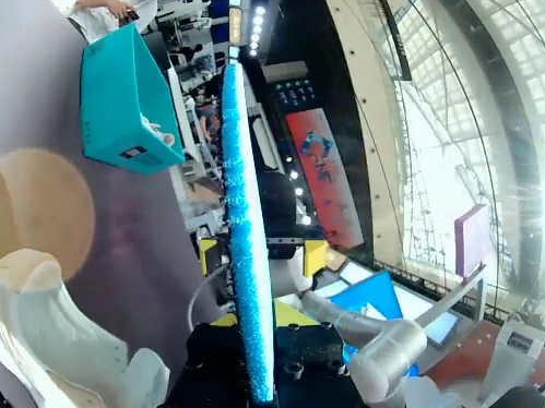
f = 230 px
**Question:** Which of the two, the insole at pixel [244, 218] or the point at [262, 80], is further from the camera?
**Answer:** The point at [262, 80], it's more distant.

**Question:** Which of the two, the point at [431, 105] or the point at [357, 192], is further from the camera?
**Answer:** The point at [357, 192], it's more distant.

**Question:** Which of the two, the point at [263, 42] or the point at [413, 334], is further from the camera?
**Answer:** The point at [263, 42], it's more distant.

